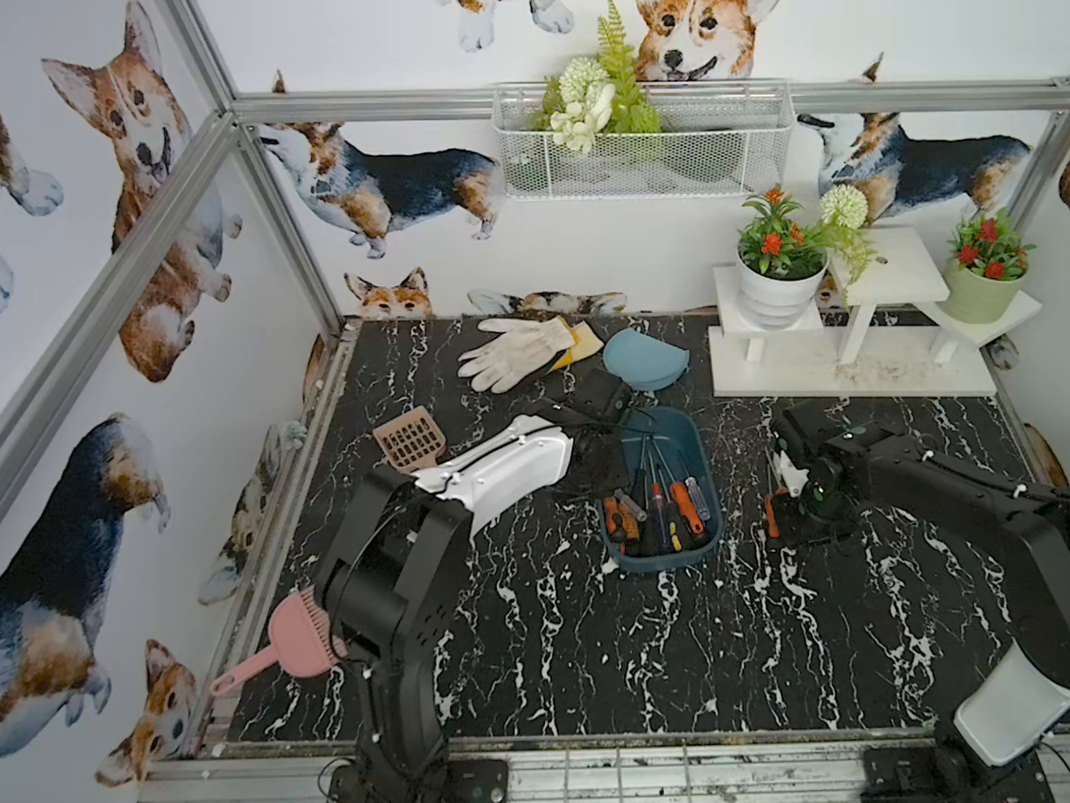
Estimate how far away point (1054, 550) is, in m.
0.479
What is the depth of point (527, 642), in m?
0.869
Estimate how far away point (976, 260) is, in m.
0.936
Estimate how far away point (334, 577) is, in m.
0.514
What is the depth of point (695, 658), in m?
0.858
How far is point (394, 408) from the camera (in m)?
1.109
